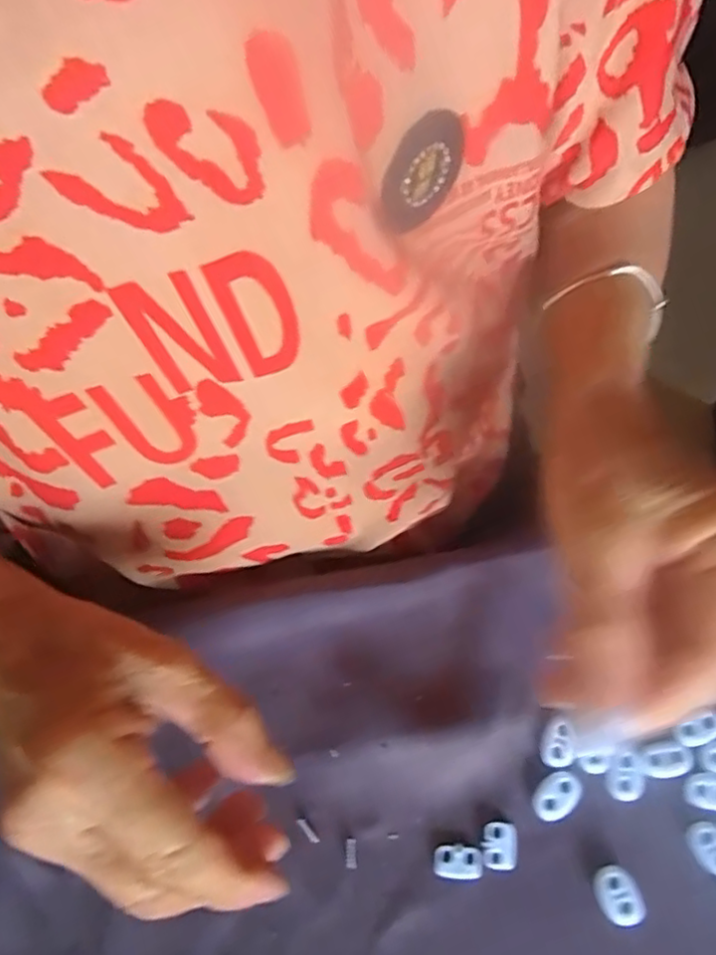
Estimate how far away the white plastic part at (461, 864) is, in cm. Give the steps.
Edge pixels: (432, 864), (483, 864)
True size ≈ 2.2 cm
Apparent size = 483 - 432 = 51 px
Focal length ≈ 620 px
Distance = focal length · true size / apparent size = 620 · 2.2 / 51 = 26.7 cm
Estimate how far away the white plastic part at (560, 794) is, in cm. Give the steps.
Edge pixels: (557, 772), (557, 822)
True size ≈ 2.2 cm
Apparent size = 822 - 772 = 50 px
Distance = focal length · true size / apparent size = 620 · 2.2 / 50 = 27.3 cm
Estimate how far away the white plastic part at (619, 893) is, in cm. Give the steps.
Edge pixels: (603, 867), (633, 928)
True size ≈ 2.9 cm
Apparent size = √((633 - 603)² + (928 - 867)²) = 68 px
Distance = focal length · true size / apparent size = 620 · 2.9 / 68 = 26.4 cm
